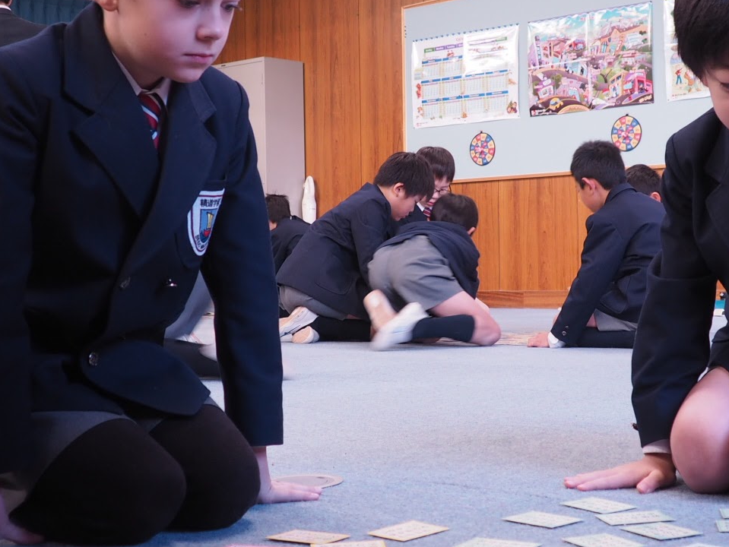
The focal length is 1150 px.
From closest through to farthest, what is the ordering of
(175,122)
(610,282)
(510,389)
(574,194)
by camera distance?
(175,122), (510,389), (610,282), (574,194)

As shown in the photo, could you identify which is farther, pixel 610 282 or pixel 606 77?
pixel 606 77

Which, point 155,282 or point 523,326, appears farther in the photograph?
point 523,326

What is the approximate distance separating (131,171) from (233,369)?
1.30ft

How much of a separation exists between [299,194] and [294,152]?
35cm

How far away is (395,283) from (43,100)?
12.1ft

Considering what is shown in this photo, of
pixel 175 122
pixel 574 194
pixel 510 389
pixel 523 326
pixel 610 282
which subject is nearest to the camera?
pixel 175 122

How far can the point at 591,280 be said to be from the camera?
15.5ft

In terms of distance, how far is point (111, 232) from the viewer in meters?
1.70

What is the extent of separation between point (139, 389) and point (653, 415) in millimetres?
880

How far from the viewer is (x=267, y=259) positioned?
77.2 inches

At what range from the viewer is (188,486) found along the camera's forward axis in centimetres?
170

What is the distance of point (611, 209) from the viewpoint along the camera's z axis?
4856 millimetres

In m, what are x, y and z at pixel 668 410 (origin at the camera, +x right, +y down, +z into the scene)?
(0.53, 0.24, 1.98)

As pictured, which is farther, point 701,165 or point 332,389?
point 332,389

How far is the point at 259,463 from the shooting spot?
186 cm

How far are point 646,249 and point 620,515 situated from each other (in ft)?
10.6

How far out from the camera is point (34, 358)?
170cm

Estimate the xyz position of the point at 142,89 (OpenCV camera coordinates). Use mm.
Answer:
(-336, -280, 1753)

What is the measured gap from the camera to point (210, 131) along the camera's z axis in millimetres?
1839

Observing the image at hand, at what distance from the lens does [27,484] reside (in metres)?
1.65

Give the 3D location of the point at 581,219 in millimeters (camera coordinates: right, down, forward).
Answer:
(1457, -365, 7647)

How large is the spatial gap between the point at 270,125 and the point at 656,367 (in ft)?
24.7
